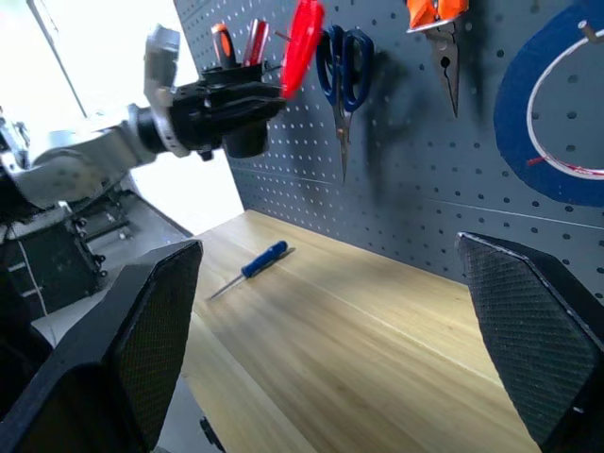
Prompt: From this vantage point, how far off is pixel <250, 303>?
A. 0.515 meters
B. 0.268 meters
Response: A

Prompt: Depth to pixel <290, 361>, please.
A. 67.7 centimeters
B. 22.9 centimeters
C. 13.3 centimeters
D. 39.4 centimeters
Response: D

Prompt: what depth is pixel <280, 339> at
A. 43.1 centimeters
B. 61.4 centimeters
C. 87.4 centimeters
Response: A

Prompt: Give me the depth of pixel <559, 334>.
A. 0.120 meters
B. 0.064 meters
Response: B

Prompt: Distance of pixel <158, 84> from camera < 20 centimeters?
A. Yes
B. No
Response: B

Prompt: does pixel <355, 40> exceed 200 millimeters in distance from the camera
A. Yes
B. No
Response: A

